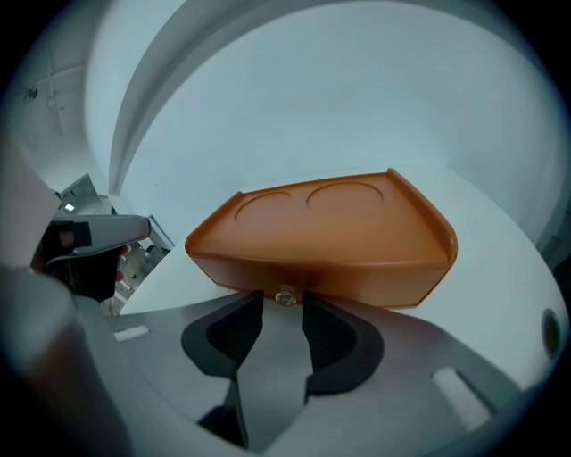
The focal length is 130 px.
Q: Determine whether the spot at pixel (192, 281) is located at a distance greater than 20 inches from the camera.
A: no
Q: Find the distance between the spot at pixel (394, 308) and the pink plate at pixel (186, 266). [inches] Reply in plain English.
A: No pink plate in view, so I can't say.
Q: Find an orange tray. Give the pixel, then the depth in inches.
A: (320, 232), 4.3 inches
